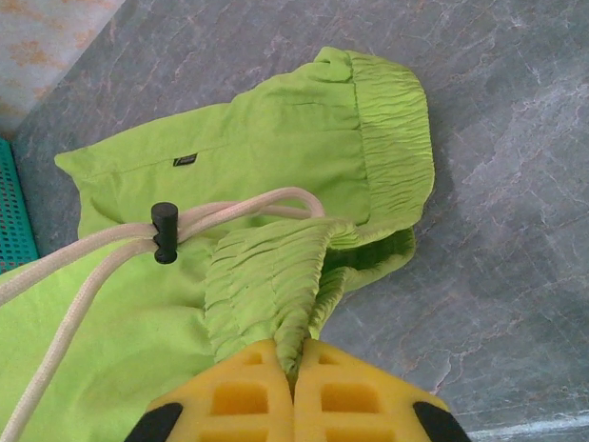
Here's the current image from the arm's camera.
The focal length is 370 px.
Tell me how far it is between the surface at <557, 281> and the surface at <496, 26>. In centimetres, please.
Approximately 18.6 cm.

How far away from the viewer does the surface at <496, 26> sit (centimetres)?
Approximately 26.7 cm.

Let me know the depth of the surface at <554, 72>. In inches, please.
Approximately 9.8 in.

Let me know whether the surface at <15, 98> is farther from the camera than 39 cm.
Yes.

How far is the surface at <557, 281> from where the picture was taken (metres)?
Approximately 0.247 m.

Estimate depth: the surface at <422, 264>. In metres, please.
Approximately 0.294 m.

